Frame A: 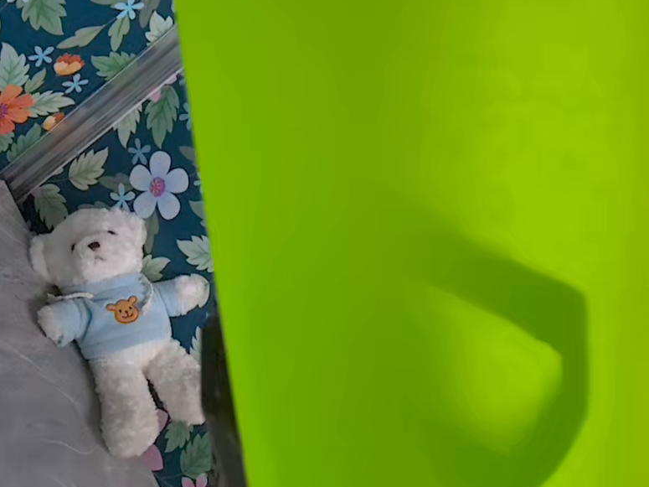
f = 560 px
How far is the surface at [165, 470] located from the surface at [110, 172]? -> 41.7 centimetres
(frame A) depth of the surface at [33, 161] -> 82.1 centimetres
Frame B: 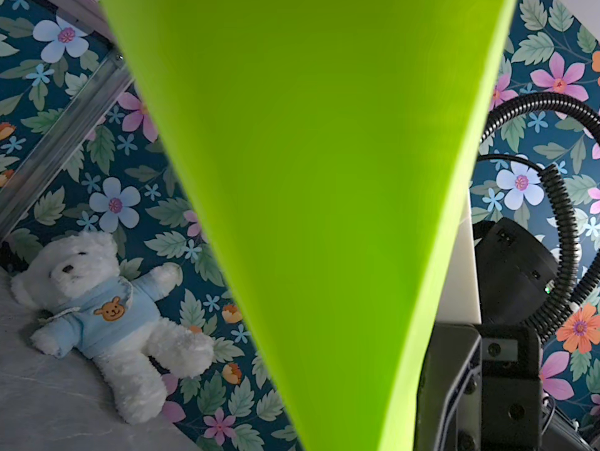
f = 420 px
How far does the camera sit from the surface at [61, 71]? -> 75.6 centimetres
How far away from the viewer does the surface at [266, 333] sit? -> 6.6 centimetres
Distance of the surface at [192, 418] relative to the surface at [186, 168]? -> 85.7 centimetres
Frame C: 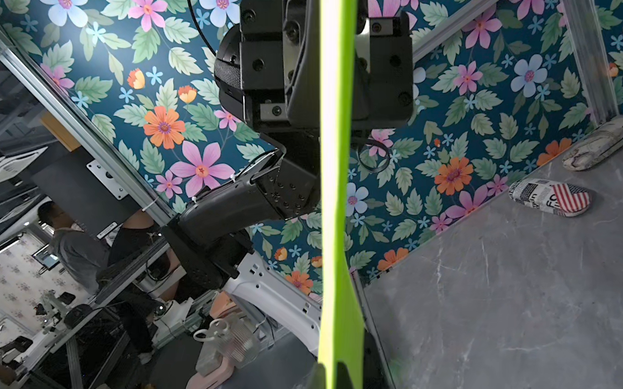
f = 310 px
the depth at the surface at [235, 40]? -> 25.3 centimetres
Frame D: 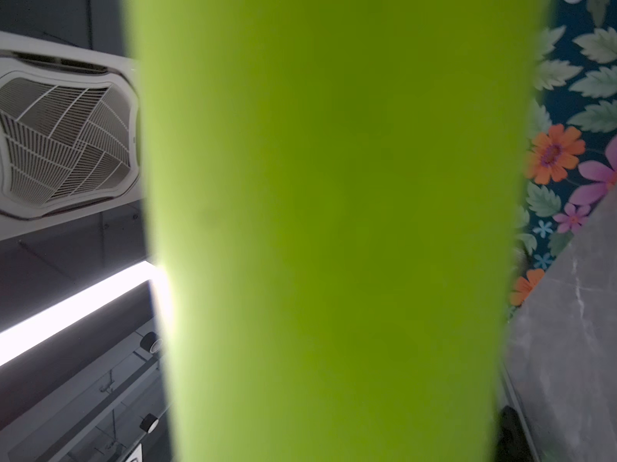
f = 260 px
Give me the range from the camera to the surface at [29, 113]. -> 133.0 centimetres
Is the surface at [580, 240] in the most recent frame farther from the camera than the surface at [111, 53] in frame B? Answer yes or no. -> no
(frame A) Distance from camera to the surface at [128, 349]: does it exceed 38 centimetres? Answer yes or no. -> yes
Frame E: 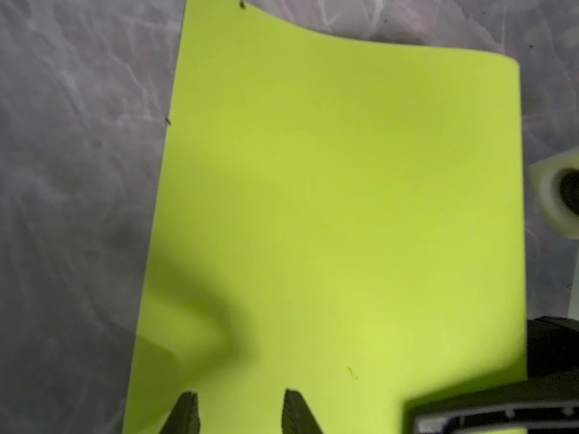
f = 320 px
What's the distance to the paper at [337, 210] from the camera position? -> 12.5 centimetres
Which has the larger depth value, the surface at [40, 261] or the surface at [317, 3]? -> the surface at [317, 3]
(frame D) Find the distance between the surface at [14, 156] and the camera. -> 133.8 centimetres
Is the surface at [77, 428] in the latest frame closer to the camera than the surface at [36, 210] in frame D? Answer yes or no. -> yes
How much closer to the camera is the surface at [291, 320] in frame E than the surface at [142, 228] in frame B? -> 72.4 centimetres
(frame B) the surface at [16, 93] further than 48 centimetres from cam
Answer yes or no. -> yes
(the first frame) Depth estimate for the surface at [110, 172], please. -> 82.9 centimetres
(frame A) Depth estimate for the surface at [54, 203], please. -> 84.4 centimetres
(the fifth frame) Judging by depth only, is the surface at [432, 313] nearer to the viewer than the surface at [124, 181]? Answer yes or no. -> no
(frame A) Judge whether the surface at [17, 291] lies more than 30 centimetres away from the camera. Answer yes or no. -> yes
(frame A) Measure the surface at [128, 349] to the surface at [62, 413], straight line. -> 11.3 centimetres
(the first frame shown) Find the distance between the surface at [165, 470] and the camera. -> 77.9 centimetres
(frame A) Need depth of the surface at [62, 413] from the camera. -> 61.3 centimetres
